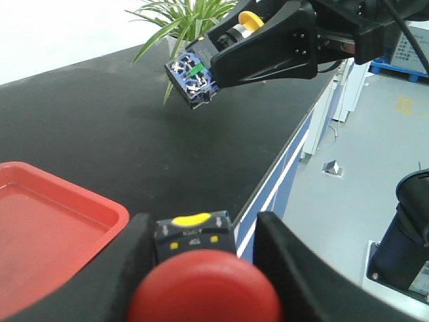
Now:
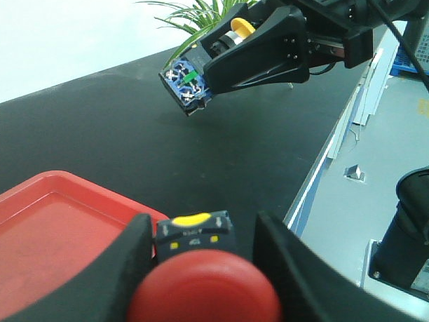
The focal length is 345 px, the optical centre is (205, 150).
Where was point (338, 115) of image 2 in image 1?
[308, 109]
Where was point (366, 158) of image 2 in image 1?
[344, 153]
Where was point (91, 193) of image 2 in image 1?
[47, 184]
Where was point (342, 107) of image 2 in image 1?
[312, 102]
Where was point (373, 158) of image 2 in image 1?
[351, 153]
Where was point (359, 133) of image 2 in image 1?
[339, 129]
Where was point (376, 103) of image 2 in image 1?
[355, 100]
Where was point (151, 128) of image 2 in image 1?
[119, 121]
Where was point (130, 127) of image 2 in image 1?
[97, 120]
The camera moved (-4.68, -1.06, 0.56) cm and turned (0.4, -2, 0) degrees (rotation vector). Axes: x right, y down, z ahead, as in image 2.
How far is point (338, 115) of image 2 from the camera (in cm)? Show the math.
In image 1: (308, 109)
Lens distortion: small
Corrected for the turn = (308, 109) rotated by (-0.4, 2, 0) degrees = (321, 111)
Parallax in x = 321 - 338 = -17 px
Pixels from centre = 321 - 205 = 116 px
Depth = (focal length * move right - pixels from centre * move ahead) / parallax = (345 * (-4.68) - 116 * 0.56) / (-17) = (-1614.6 - 64.96) / (-17) = -1679.56 / (-17) = 98.8 cm
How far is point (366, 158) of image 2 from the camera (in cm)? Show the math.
In image 1: (344, 153)
Lens distortion: small
Corrected for the turn = (344, 153) rotated by (-0.4, 2, 0) degrees = (358, 155)
Parallax in x = 358 - 366 = -8 px, too small to triangulate
Depth by eye ≈ 237.3 cm
